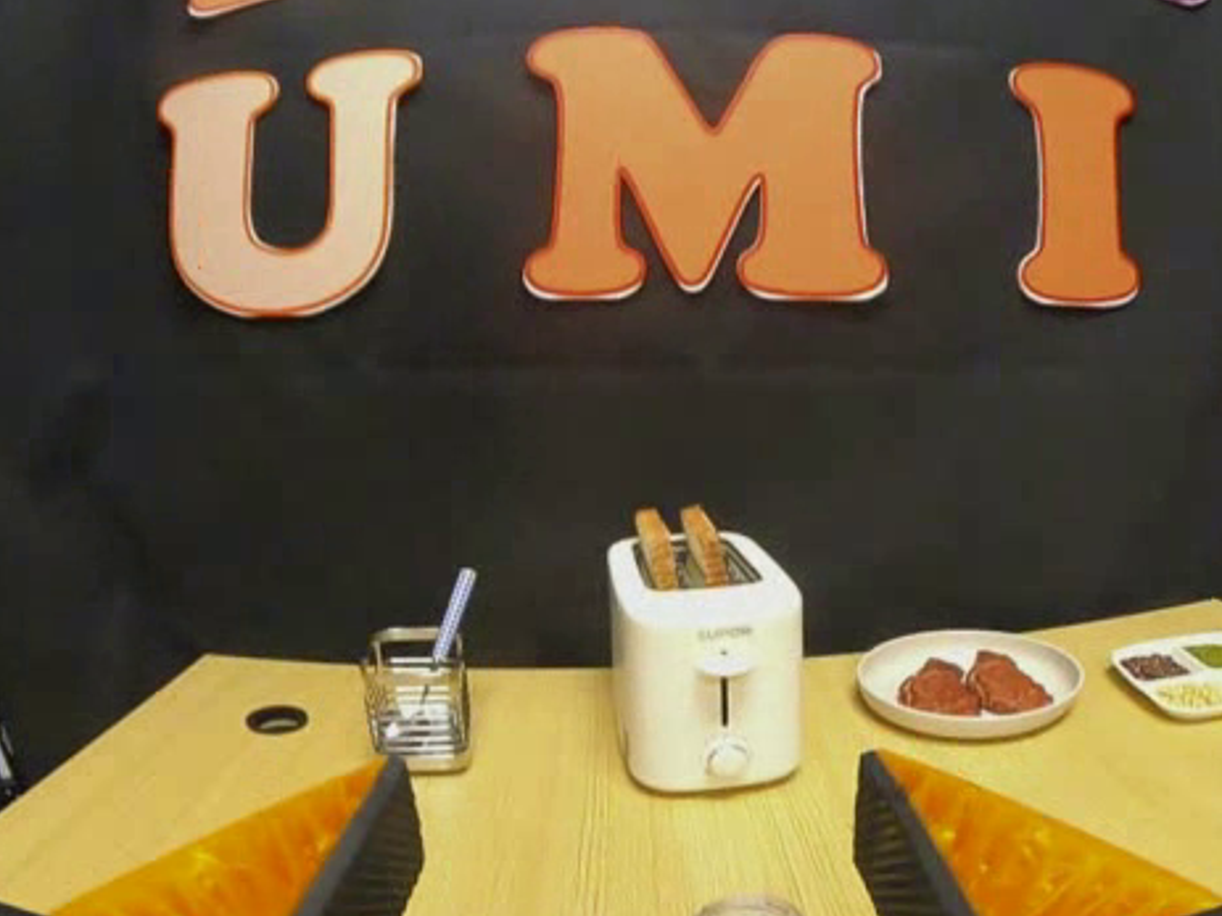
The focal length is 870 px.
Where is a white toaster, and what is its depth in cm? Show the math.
Position in the image: (708, 648)
Edge pixels: (613, 667), (800, 658)
Size in the image = sqrt((800 - 613)^2 + (667 - 658)^2) = 187 px
Actual size ≈ 12.0 cm
Distance = focal length * actual size / size in the image = 870 * 12.0 / 187 = 55.8 cm
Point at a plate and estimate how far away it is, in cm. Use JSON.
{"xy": [885, 669], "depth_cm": 67.9}
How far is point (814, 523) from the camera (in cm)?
82.5
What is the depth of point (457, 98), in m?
0.784
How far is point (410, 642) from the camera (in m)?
0.617
